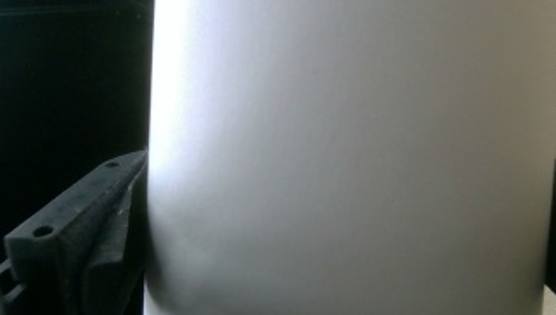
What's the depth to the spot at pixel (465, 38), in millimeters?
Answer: About 60mm
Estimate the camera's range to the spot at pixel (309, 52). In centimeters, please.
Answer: About 6.1cm
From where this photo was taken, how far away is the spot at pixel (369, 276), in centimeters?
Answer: About 6.6cm
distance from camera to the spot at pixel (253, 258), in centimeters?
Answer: About 6.8cm
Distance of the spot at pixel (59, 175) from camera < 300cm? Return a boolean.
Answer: True
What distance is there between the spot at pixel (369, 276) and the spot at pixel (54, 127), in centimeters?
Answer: About 158.5cm
